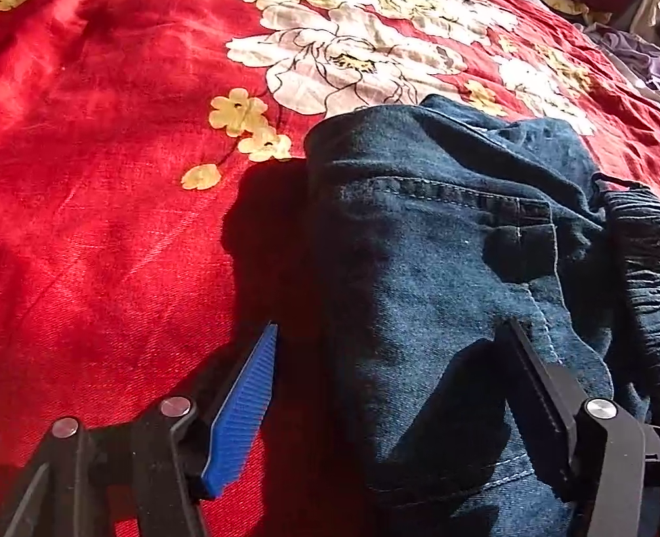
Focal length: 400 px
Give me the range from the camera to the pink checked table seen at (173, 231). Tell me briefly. I can't spot any pink checked table.
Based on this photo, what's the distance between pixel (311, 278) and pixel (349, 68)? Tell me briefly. Somewhere around 14.5 centimeters.
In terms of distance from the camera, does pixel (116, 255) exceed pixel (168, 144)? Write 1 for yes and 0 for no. 0
